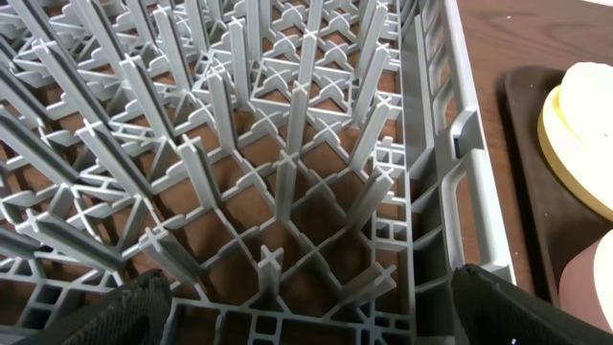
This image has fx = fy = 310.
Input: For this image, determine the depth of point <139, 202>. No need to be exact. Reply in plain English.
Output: It's roughly 222 mm from the lens.
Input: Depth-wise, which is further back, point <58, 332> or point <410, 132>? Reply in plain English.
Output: Point <410, 132> is the more distant one.
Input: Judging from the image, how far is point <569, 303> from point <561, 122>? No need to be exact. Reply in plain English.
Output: Approximately 185 mm.
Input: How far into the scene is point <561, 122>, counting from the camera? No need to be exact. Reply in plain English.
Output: 313 mm or so.
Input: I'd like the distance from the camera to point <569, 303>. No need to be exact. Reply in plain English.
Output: That's 222 mm.
